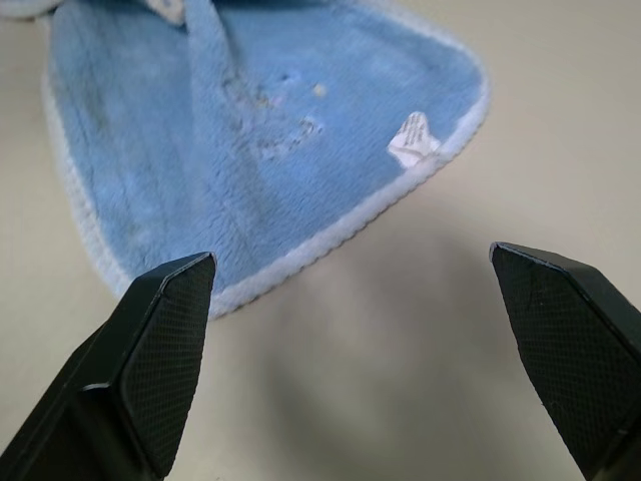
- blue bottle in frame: no
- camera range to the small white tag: 17.5 cm
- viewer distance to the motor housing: no motor housing in view
